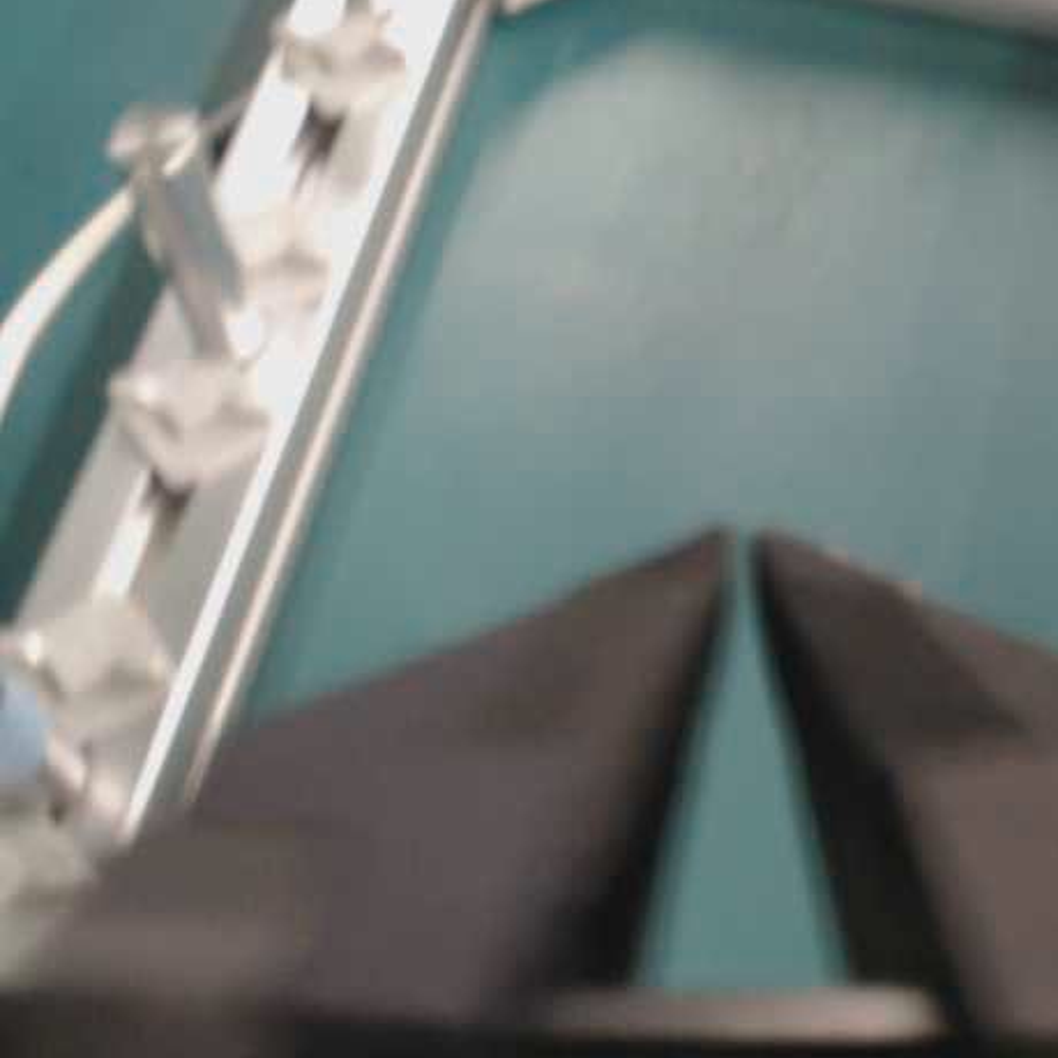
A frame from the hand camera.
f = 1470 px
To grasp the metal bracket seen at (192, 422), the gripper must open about 2.0 cm.
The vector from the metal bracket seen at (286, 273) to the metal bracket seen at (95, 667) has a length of 7.8 cm.
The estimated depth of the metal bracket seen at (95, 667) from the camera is 21.7 cm.
